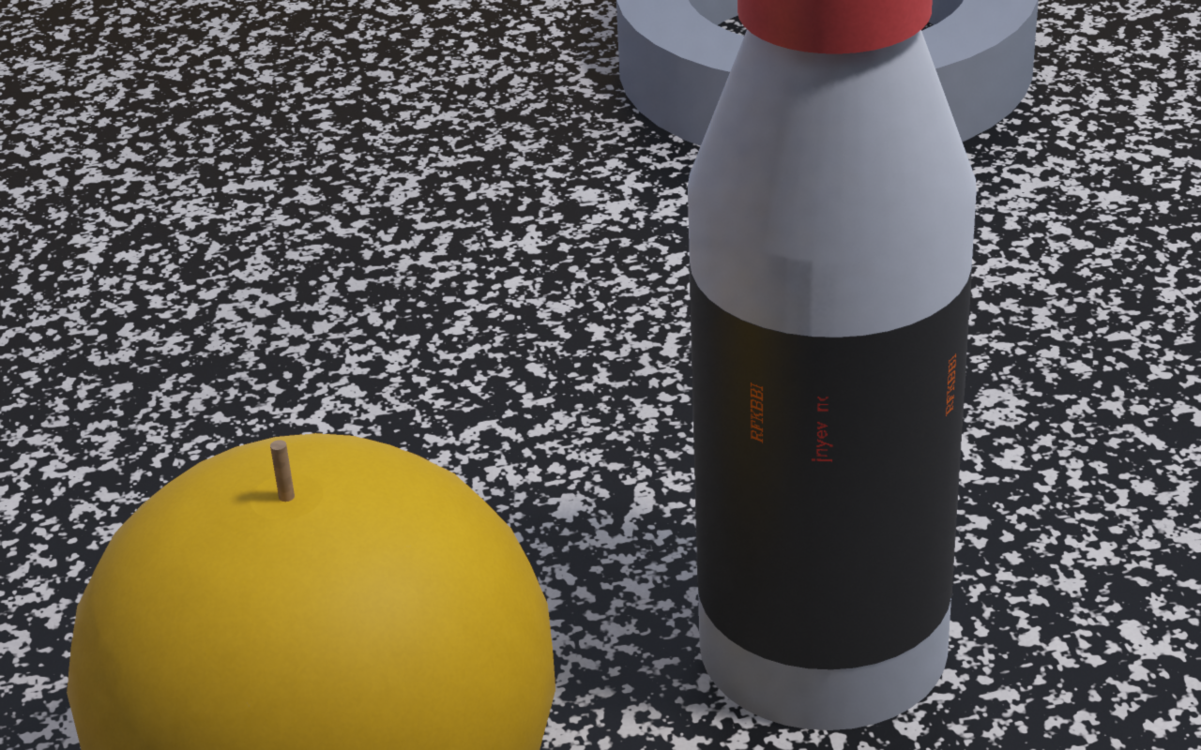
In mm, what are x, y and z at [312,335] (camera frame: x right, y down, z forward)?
(-67, -9, 514)

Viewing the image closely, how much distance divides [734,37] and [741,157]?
9.22 inches

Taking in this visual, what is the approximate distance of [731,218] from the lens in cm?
35.0

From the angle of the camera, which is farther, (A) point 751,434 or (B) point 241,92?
(B) point 241,92

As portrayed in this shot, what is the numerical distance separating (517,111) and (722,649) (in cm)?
23.1

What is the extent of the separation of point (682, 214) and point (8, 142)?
0.186 metres

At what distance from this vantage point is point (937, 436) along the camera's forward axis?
0.373 metres

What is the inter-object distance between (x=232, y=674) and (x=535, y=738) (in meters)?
0.054

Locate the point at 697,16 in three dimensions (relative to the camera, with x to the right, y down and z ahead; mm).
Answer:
(26, -95, 585)

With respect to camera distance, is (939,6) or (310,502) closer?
(310,502)

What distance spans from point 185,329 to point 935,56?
0.653 ft

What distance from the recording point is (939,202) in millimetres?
347

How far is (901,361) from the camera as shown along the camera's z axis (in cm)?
35.7

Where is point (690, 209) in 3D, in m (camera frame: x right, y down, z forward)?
(0.015, -0.027, 0.362)

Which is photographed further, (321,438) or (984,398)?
(984,398)

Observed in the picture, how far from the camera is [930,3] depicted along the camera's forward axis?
1.112 feet

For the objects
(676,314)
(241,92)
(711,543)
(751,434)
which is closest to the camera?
(751,434)

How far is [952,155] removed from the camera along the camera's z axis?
350mm

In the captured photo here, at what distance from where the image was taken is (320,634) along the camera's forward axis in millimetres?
331

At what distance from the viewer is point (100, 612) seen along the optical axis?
0.346m

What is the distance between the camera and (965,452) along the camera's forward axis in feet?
1.533

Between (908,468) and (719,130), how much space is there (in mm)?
66

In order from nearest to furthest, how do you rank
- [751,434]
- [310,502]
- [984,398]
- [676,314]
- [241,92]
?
[310,502] → [751,434] → [984,398] → [676,314] → [241,92]
